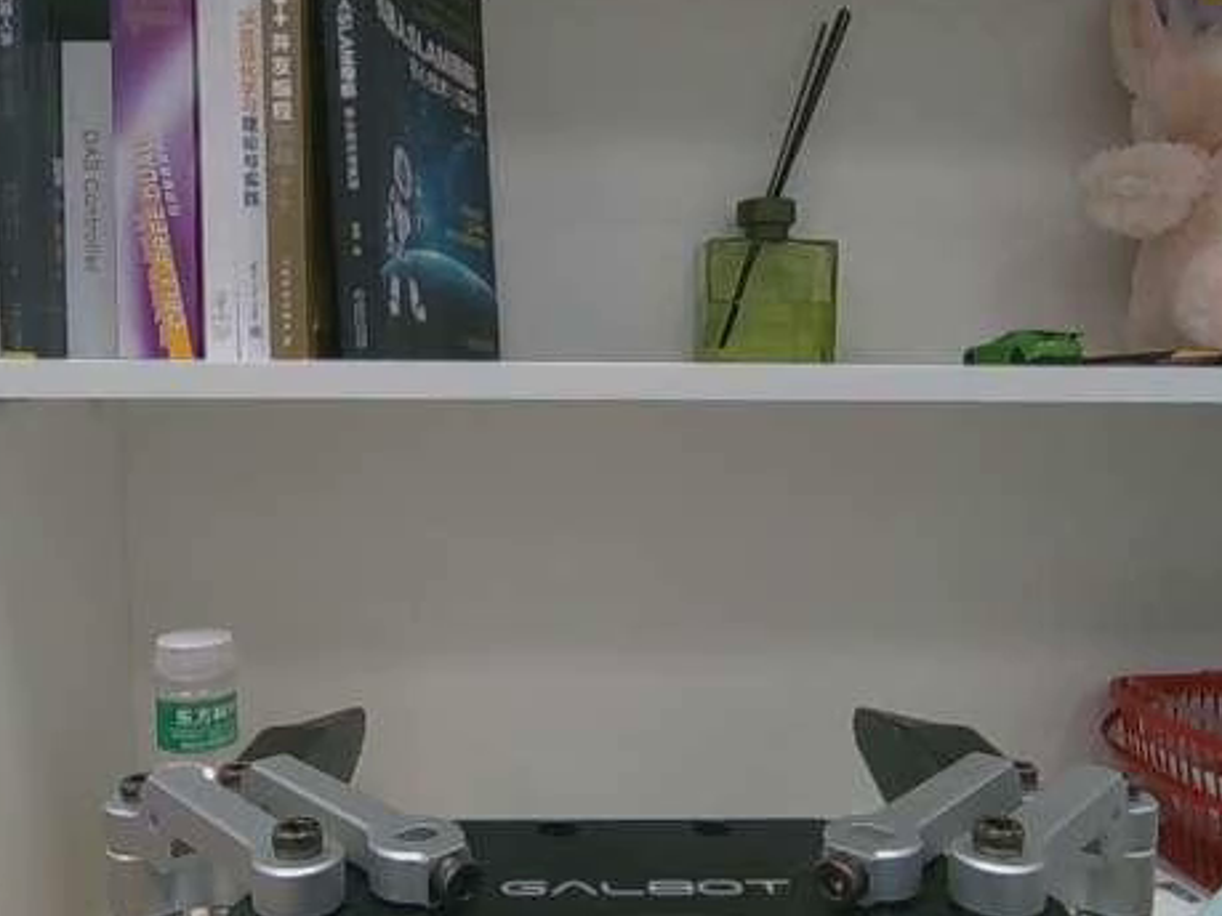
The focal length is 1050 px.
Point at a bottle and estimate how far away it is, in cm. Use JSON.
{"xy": [201, 688], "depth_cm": 53.4}
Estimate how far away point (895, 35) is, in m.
0.743
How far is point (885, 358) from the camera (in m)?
0.767
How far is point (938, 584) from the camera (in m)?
0.786
